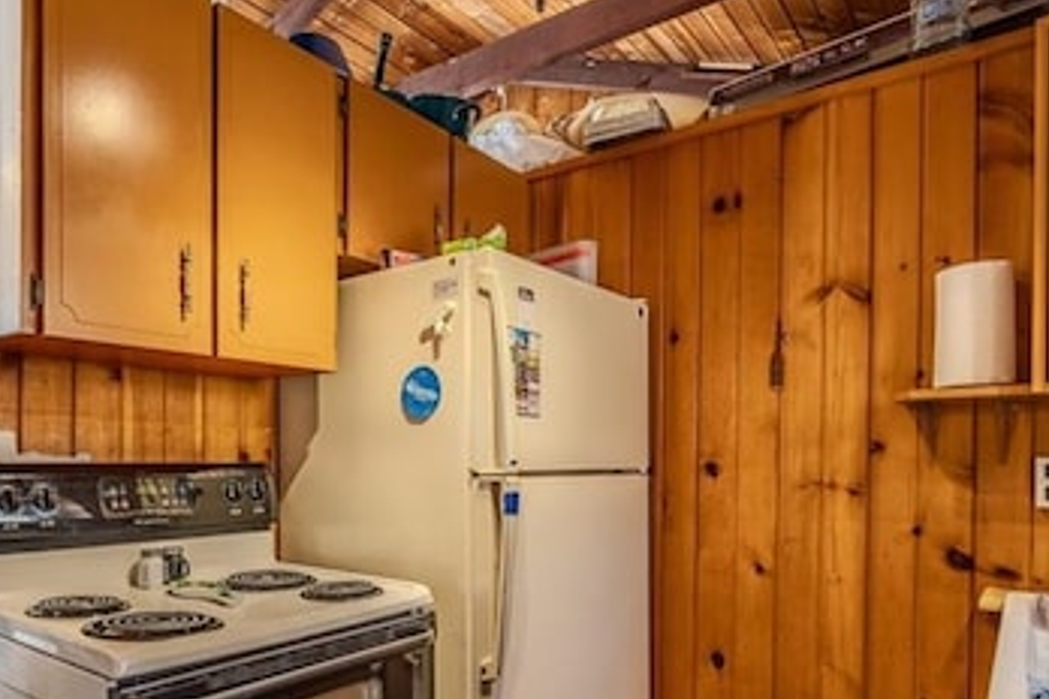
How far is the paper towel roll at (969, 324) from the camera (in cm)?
185.6
